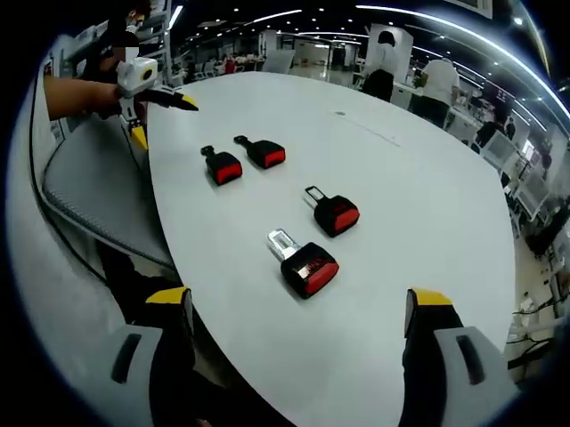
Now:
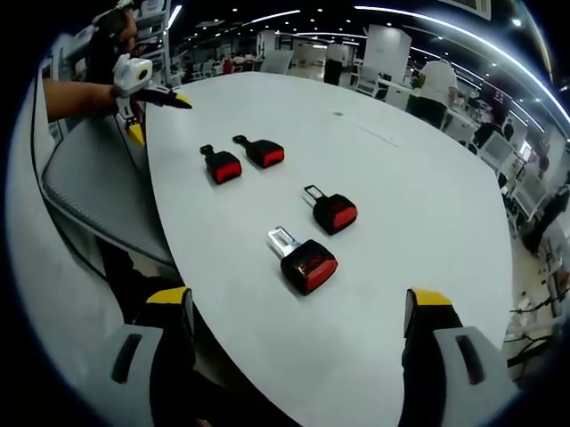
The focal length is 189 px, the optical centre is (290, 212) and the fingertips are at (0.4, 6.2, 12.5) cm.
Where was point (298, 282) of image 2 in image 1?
[299, 286]
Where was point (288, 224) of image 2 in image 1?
[288, 226]
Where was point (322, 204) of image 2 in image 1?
[324, 205]
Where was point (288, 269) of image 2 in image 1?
[288, 272]
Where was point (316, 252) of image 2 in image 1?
[317, 255]
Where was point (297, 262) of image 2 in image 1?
[297, 265]
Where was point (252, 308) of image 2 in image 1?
[250, 312]
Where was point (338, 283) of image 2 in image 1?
[340, 285]
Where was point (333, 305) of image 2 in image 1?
[334, 307]
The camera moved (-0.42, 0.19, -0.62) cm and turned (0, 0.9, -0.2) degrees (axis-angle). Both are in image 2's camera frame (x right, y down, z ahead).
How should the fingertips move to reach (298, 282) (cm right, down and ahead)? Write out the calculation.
Match in image 1: (299, 286)
Lens distortion: small
Corrected for the turn = (299, 286) rotated by (0, -0.9, 0.2) degrees = (296, 286)
Parallax in y = 286 - 282 = 4 px, too small to triangulate
Depth ≈ 19.8 cm
Right of the camera ≈ 0.9 cm
Down from the camera ≈ 7.7 cm
Offset = (right, down, depth) - fingertips = (0.9, 7.7, 19.8) - (0.4, 6.2, 12.5) = (0.5, 1.5, 7.3) cm
Between the fingers? no
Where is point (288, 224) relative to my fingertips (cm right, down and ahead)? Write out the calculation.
Match in image 1: (288, 226)
Lens distortion: small
Corrected for the turn = (288, 226) rotated by (0, -0.9, 0.2) degrees = (285, 226)
Parallax in x = 285 - 288 = -3 px, too small to triangulate
Depth ≈ 27.4 cm
Right of the camera = (x - centre x) * depth / focal length = (288 - 290) * 27.4 / 189 = -0.3 cm
Down from the camera = (y - centre y) * depth / focal length = (224 - 212) * 27.4 / 189 = 1.7 cm
Offset = (right, down, depth) - fingertips = (-0.3, 1.7, 27.4) - (0.4, 6.2, 12.5) = (-0.7, -4.5, 14.9) cm
Between the fingers? no
